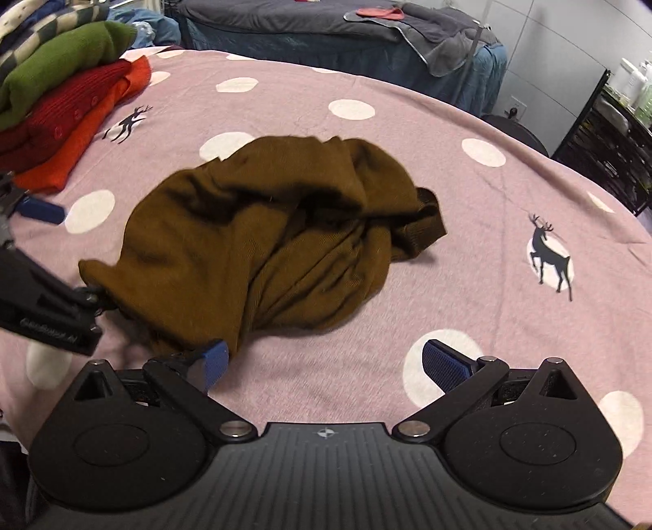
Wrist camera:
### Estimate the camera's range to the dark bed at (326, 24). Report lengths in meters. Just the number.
0.708

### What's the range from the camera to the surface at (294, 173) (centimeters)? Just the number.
22.8

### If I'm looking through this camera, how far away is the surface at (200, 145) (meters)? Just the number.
0.344

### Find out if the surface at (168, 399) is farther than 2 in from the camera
yes

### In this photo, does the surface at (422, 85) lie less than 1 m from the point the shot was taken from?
yes

